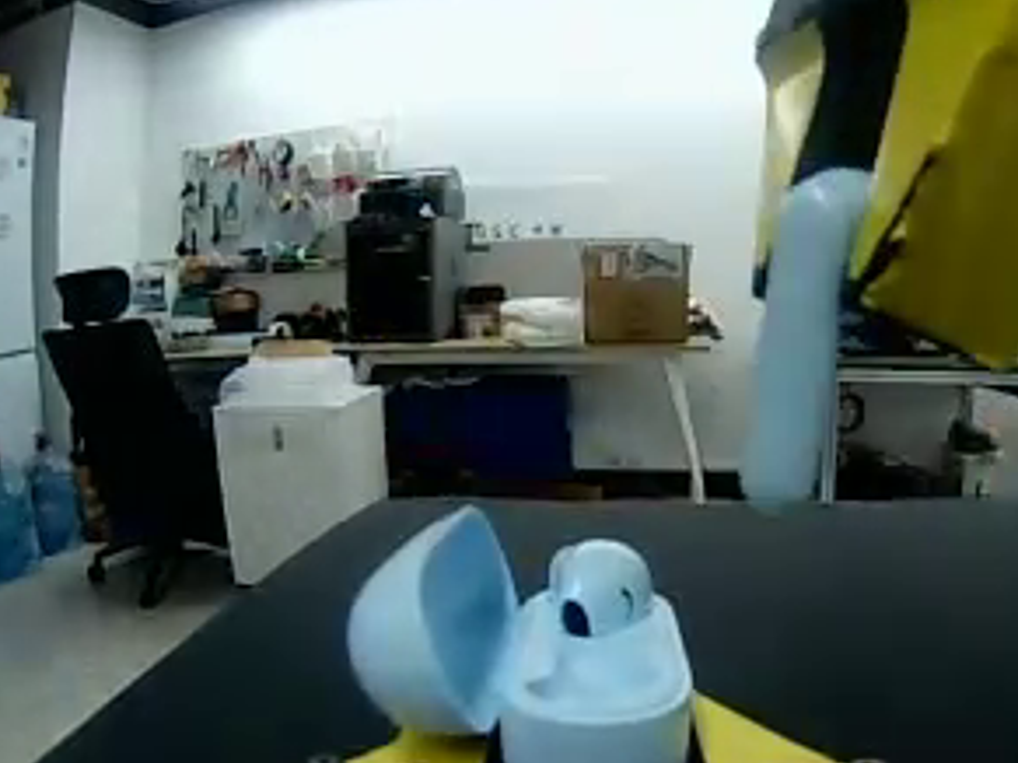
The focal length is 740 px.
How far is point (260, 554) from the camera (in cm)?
213.8
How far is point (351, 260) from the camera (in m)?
2.60
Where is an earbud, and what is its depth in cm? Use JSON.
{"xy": [599, 575], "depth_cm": 10.4}
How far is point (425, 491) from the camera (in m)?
2.64
